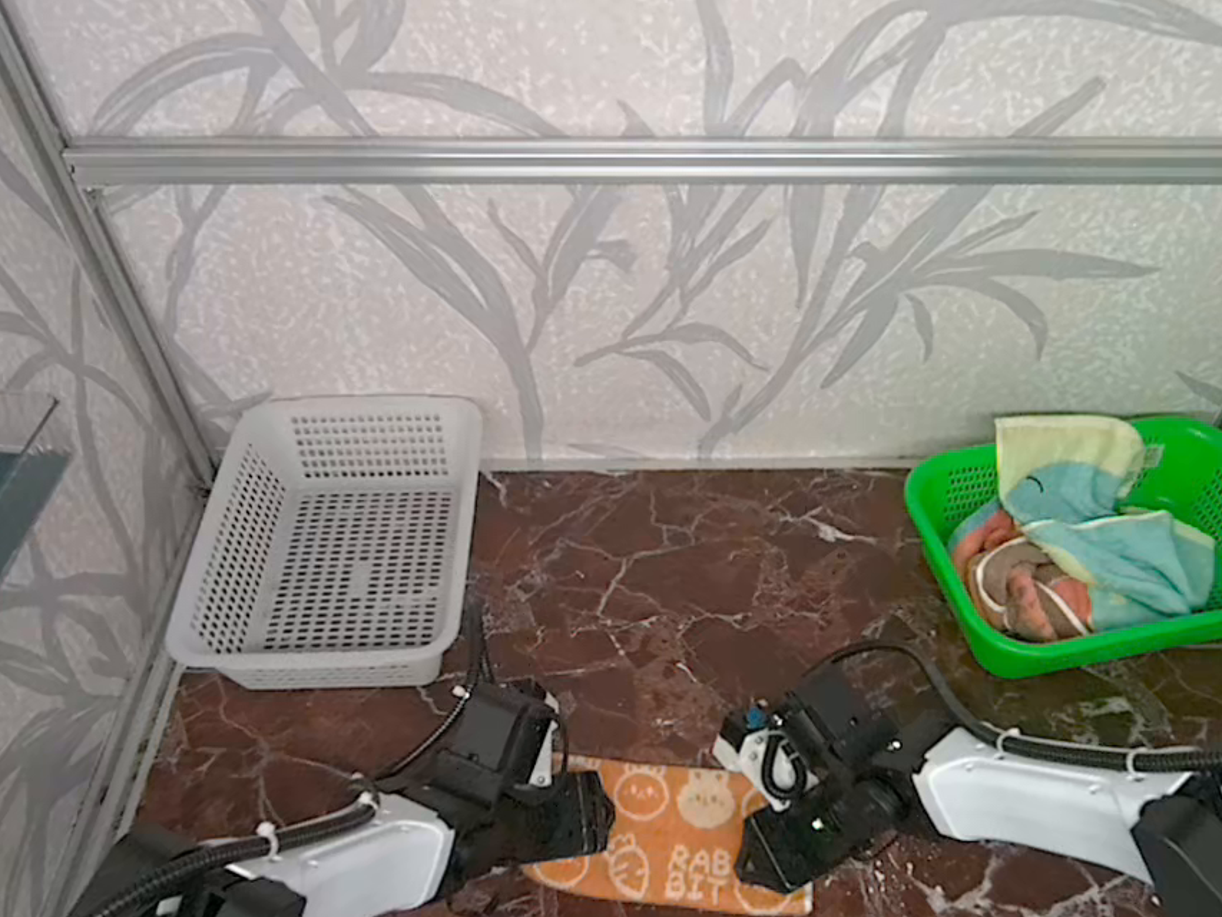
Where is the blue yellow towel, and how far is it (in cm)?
(1066, 480), 113.8 cm
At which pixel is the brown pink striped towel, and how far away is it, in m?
(1029, 586), 1.039 m
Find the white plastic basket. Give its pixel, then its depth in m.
(333, 549), 1.156 m
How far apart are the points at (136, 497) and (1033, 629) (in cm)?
95.6
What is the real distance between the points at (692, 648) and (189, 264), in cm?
64.2
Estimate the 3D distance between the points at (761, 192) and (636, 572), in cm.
41.0
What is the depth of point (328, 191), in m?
1.007
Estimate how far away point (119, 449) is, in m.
1.110
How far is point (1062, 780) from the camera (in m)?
0.582
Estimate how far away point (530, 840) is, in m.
0.807
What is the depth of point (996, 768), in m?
0.626
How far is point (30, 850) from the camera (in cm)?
94.4
